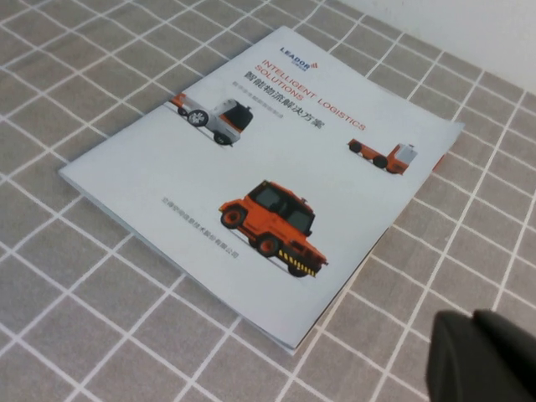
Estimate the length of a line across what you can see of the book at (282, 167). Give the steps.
Real span: about 21.5 cm
Edges: (183, 91), (377, 240)
Apparent span = sqrt((377 - 183)^2 + (240 - 91)^2) = 245 px
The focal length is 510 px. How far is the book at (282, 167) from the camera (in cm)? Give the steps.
Depth = focal length * real span / apparent span = 510 * 21.5 / 245 = 44.8 cm
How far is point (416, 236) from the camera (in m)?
0.417
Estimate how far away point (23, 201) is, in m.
0.363
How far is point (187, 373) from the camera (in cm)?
31.3
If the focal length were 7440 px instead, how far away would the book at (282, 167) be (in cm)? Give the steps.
Depth = focal length * real span / apparent span = 7440 * 21.5 / 245 = 652.9 cm
